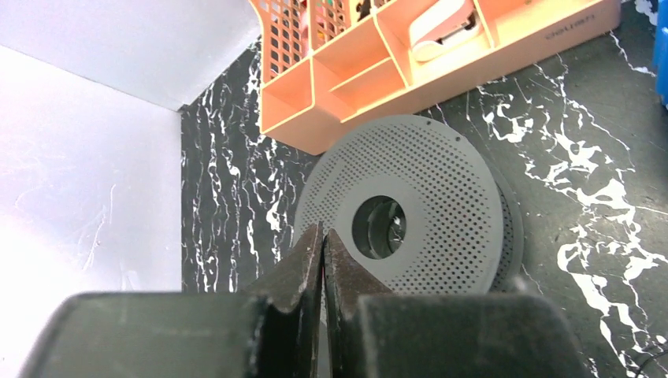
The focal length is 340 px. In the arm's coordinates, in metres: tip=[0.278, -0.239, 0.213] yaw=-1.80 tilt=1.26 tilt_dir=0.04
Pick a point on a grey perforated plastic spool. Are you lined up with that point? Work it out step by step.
Grey perforated plastic spool: pixel (404, 159)
Spot straight below the gripper: (441, 257)
Gap right in the picture ≈ -0.024 m
Gap up in the picture ≈ 0.082 m
Picture right, in the arm's axes = (cos(yaw), sin(yaw)) = (cos(-1.80), sin(-1.80)) = (-0.227, -0.974)
Picture up, in the arm's axes = (-sin(yaw), cos(yaw)) = (0.974, -0.227)
Move = gap right × picture right + gap up × picture up = -0.024 × (-0.227, -0.974) + 0.082 × (0.974, -0.227) = (0.085, 0.005) m
Goal = tip + move = (0.278, -0.239) + (0.085, 0.005) = (0.363, -0.234) m
Length of the move = √(0.085² + 0.005²) = 0.085 m
Lined up (within 0.02 m)? 0.085 ≥ 0.02, so no
